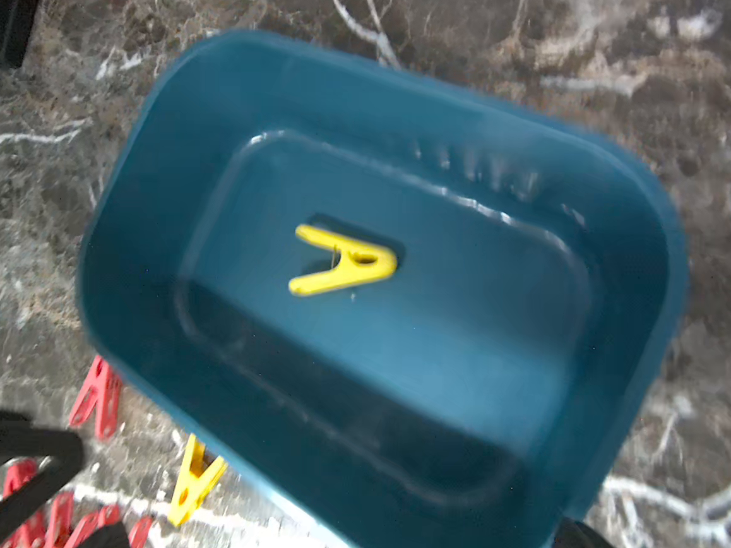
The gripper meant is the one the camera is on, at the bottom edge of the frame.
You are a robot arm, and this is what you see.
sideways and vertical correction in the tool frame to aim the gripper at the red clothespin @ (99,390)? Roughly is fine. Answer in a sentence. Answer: In the gripper's own frame, pointing the fingers straight at the red clothespin @ (99,390) calls for a shift of 6 inches left and 3 inches down.
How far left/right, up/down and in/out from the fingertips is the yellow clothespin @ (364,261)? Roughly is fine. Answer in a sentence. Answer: The fingertips need to go 1 inch right, 0 inches up and 6 inches forward.
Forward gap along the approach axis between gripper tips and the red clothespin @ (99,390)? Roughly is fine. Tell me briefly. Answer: Looks like 6 inches.
